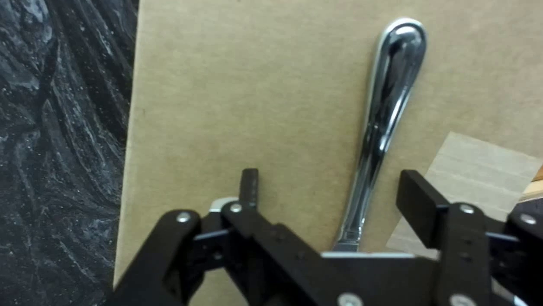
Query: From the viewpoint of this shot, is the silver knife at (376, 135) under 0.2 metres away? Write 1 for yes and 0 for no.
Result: 1
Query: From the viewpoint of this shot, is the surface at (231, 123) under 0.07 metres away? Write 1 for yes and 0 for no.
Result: 0
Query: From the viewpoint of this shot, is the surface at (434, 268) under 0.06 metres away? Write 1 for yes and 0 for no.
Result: 0
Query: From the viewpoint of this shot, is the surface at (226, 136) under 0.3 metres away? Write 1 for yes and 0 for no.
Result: 1
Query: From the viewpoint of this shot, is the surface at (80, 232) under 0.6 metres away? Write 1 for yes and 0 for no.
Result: 1
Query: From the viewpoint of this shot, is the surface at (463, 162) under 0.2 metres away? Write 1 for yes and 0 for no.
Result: 1
